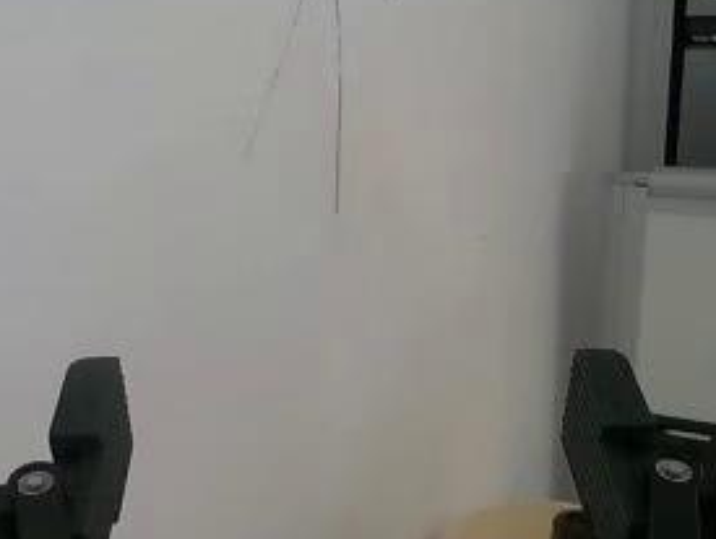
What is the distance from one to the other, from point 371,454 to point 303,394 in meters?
0.101

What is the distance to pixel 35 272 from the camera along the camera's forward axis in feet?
0.918

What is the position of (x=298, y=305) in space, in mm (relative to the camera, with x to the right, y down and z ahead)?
(-26, 16, 447)

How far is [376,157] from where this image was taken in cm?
51.5

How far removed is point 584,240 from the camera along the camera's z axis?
3.627ft

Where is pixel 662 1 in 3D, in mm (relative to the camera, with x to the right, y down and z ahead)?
(371, -327, 1274)

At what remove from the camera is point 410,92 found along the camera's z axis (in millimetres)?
552

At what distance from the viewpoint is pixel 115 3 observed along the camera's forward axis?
30.3cm

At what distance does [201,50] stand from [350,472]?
0.824 feet

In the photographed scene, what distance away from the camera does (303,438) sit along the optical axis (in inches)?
18.26

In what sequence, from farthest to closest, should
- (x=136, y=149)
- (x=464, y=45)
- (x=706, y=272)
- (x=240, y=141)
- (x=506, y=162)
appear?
(x=706, y=272)
(x=506, y=162)
(x=464, y=45)
(x=240, y=141)
(x=136, y=149)

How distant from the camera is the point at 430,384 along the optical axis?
0.636m

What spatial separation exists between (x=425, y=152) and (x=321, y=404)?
0.573 ft

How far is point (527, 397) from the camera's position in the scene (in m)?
0.901

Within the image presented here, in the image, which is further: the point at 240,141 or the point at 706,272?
the point at 706,272

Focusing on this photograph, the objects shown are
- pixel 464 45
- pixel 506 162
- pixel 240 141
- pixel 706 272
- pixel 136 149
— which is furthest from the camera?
pixel 706 272

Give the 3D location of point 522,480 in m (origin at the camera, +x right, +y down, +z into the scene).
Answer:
(0.144, 0.187, 0.907)

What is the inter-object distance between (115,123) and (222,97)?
0.067m

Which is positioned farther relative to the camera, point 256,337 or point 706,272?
point 706,272

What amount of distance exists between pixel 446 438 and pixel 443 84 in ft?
0.758

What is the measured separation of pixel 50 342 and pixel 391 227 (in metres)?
0.282

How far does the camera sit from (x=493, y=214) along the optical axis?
740 millimetres

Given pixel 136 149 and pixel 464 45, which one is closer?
pixel 136 149
